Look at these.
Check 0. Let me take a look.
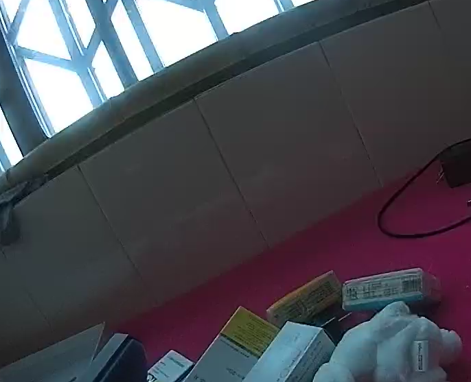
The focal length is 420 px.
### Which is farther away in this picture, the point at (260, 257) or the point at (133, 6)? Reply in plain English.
The point at (133, 6) is further.

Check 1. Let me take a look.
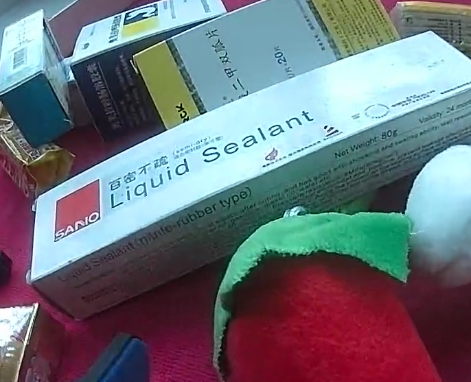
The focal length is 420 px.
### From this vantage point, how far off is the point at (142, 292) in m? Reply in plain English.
0.148 metres or so.

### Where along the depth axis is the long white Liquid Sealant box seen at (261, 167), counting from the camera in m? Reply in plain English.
Roughly 0.128 metres from the viewpoint.

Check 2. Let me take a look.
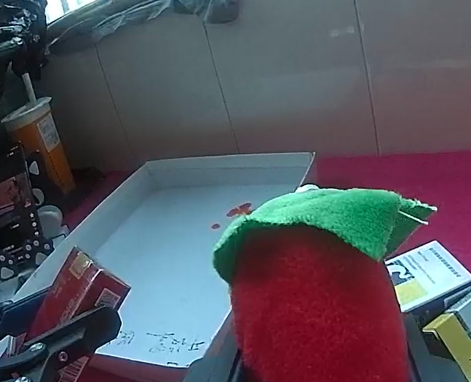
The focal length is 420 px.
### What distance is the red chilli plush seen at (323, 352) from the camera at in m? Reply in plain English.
Somewhere near 0.079 metres.

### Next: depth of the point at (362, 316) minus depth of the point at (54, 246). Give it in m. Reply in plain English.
That's about -0.455 metres.

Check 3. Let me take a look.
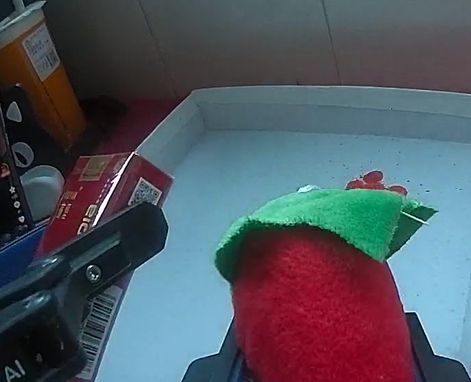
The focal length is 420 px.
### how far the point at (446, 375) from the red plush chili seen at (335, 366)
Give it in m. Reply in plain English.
Around 0.027 metres, point to point.

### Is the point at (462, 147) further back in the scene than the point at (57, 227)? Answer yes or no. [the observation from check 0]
No

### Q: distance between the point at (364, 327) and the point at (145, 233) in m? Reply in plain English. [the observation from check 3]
That's roughly 0.084 metres.

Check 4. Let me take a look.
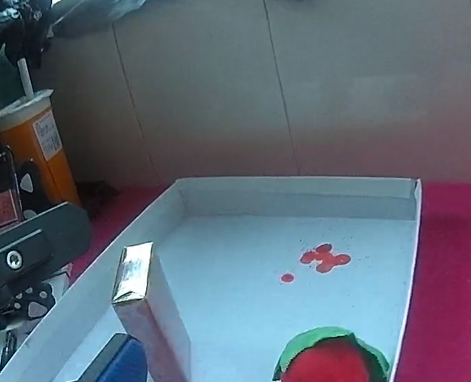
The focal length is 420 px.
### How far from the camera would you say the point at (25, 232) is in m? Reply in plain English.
Roughly 0.120 metres from the viewpoint.

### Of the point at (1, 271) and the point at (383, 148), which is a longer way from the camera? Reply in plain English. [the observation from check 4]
The point at (383, 148), it's more distant.

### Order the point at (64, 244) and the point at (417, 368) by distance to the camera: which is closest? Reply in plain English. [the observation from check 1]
The point at (417, 368) is closest.

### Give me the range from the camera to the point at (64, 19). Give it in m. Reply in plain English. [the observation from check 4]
The camera is 0.486 metres from the point at (64, 19).

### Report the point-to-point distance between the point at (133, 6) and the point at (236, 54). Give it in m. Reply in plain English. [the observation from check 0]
0.303 metres or so.

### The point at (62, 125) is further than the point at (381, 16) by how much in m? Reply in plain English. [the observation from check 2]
Roughly 0.290 metres farther from the camera.

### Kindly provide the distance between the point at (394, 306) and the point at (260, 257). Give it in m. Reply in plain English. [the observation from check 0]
Estimated: 0.371 metres.

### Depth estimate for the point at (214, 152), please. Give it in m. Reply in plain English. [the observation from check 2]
About 0.629 metres from the camera.

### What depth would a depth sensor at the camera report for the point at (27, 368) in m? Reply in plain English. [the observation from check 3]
Depth: 0.078 metres.

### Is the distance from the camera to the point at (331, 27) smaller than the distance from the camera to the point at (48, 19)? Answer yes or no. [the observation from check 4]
Yes

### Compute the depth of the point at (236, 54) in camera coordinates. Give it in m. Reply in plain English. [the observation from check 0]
It's about 0.627 metres away.

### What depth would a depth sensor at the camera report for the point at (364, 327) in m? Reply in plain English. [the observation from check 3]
The point at (364, 327) sits about 0.081 metres away.

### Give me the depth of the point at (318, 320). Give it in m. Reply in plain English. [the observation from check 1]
0.084 metres or so.

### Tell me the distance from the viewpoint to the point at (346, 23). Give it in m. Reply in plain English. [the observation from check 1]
It's roughly 0.178 metres from the lens.

